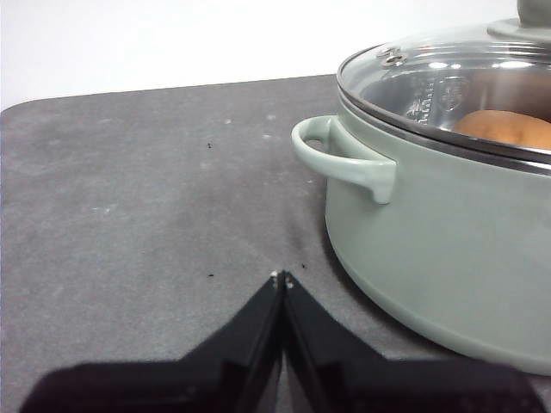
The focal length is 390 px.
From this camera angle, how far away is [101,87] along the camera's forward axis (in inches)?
28.22

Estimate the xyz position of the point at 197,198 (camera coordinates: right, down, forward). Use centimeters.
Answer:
(-8.8, -0.9, 40.6)

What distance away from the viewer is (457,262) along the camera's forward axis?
0.191 m

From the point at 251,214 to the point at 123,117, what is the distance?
35.5 cm

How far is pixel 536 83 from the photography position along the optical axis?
0.996 ft

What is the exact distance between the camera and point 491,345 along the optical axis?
0.657 feet

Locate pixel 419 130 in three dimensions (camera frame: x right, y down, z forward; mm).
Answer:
(64, -36, 181)

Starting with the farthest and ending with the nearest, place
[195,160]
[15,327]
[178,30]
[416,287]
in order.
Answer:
[178,30]
[195,160]
[15,327]
[416,287]

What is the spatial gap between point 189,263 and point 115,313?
0.066m

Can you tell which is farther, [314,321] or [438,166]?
[438,166]

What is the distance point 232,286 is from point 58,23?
0.615 m

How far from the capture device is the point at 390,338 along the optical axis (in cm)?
25.4

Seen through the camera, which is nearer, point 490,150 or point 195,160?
point 490,150

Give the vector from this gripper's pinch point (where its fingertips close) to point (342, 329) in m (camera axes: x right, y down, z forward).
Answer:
(0.014, 0.002, -0.041)

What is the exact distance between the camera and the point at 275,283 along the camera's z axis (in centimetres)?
12.0

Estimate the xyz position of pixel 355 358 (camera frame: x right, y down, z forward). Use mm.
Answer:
(15, 30, 78)

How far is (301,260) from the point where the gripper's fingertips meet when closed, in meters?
0.189

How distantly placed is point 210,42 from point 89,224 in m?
0.462

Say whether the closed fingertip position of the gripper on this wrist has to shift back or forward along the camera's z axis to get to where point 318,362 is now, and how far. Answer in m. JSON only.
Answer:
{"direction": "back", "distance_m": 0.057}

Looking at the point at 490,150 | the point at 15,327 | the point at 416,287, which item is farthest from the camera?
the point at 15,327

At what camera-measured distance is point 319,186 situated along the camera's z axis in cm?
41.5

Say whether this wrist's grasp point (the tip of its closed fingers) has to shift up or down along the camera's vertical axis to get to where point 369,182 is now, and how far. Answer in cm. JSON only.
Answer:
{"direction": "up", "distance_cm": 3.9}

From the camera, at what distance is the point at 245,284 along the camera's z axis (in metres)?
0.300

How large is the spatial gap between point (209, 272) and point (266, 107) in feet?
1.262

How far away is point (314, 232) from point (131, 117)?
408 mm

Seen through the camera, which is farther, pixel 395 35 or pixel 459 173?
pixel 395 35

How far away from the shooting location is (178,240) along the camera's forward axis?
349 millimetres
